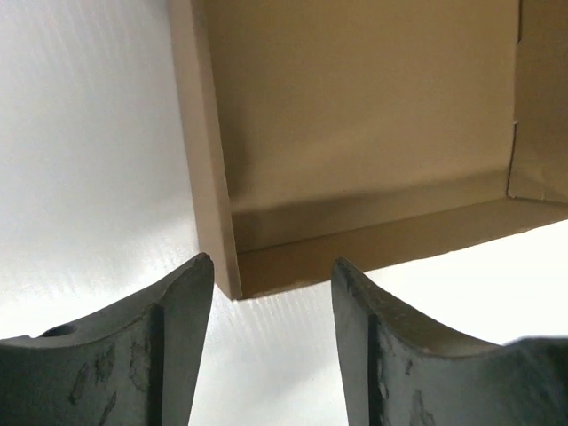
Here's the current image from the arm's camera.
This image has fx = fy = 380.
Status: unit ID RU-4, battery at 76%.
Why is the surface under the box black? The surface under the box is white, not black.
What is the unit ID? The unit ID is RU-4.
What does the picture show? Two dark gripper fingers are near the corner of an open, empty-looking brown box on a white surface.
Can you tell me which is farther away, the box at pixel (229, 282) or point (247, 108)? Point (247, 108)
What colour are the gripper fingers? Dark grey
